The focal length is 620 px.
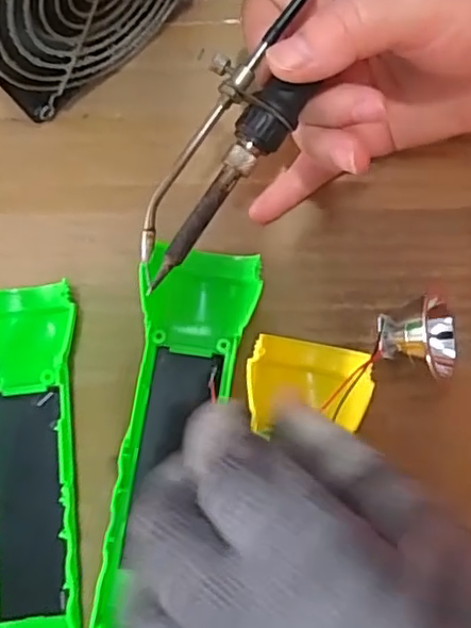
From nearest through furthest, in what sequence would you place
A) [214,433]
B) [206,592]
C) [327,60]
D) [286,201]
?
[206,592]
[214,433]
[327,60]
[286,201]

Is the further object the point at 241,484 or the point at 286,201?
the point at 286,201

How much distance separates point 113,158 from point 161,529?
192 mm

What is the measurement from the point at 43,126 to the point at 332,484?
22.8cm

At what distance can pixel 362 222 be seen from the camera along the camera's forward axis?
296mm

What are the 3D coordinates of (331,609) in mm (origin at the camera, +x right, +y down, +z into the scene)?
(21, 62, 143)

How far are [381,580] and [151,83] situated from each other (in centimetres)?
25.4

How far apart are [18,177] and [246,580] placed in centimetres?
23.0

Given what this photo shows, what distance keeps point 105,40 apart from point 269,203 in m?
0.111

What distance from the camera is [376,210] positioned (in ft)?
0.976

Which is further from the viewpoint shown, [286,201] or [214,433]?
[286,201]

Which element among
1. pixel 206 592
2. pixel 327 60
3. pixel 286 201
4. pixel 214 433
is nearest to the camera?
pixel 206 592

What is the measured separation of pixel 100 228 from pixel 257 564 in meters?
0.194

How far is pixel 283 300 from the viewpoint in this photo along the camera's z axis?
29.7 centimetres

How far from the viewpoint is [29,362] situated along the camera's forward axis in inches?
11.46

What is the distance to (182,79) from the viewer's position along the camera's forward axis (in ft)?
1.012

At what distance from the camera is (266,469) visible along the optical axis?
0.551 feet

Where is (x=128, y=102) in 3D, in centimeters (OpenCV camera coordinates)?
(-5.5, -11.0, 30.9)

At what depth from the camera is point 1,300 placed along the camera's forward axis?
0.964ft

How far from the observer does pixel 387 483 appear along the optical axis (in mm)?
187

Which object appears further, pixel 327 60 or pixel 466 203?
pixel 466 203

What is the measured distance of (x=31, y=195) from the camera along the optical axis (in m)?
0.307

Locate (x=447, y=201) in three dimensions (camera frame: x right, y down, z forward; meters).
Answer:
(0.106, -0.057, 0.298)
